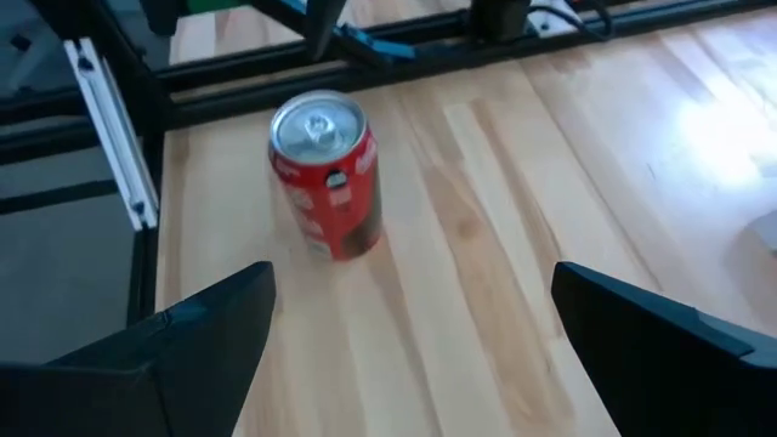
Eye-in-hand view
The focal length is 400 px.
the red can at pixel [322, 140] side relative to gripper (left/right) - Left
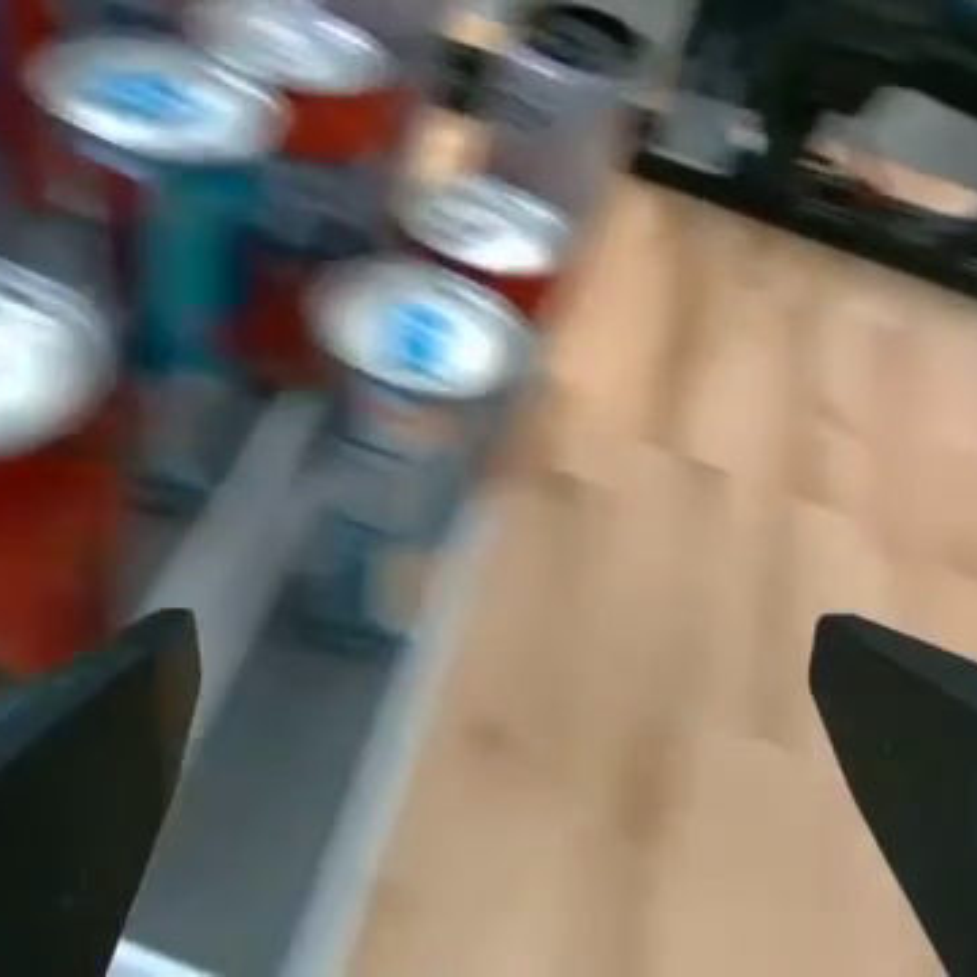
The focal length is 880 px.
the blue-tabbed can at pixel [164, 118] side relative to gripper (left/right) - Left
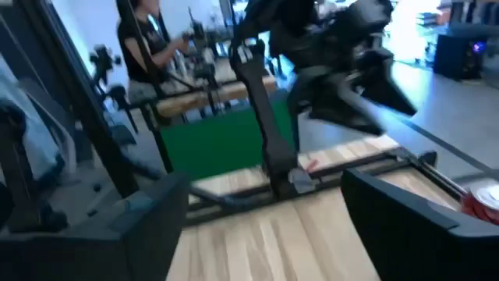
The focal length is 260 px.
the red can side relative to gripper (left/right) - Right
